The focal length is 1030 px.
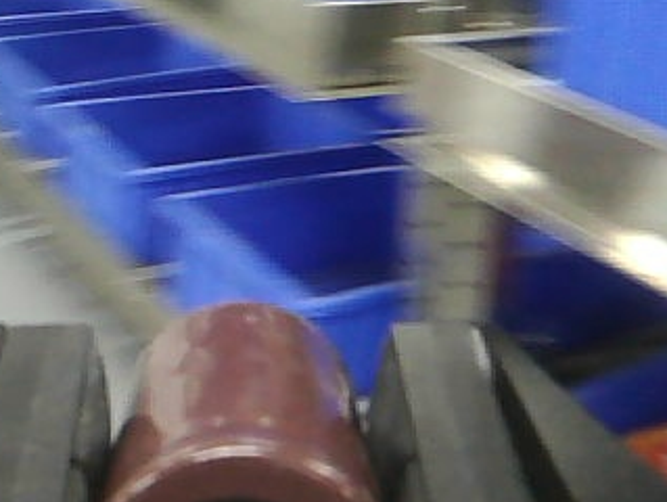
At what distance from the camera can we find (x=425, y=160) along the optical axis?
3.287 ft

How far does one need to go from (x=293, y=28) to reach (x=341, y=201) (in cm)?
34.7

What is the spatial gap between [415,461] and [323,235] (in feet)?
3.861

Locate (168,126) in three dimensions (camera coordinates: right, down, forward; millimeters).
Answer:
(-240, -180, 1488)

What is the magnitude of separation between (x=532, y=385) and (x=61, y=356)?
0.045 m

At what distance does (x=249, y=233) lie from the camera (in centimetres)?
129.7

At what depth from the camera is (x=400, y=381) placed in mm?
104

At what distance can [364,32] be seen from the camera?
3.220 ft

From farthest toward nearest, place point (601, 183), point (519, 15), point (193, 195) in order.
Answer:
point (193, 195) > point (519, 15) > point (601, 183)

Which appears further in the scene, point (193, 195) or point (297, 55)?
point (193, 195)

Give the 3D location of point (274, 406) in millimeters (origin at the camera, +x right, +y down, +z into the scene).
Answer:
(-5, 14, 98)

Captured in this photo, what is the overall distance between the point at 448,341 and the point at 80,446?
0.038 meters

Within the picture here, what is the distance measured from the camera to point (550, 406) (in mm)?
92

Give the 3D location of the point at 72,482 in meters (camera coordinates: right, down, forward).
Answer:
(-0.022, 0.019, 0.088)

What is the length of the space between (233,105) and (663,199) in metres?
0.876

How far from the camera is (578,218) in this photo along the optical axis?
799mm

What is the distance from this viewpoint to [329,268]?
1.301m

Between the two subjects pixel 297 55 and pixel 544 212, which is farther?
pixel 297 55

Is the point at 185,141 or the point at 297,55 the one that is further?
the point at 185,141

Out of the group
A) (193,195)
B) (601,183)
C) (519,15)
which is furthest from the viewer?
(193,195)

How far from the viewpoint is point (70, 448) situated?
91 millimetres

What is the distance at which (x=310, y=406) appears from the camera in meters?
0.098
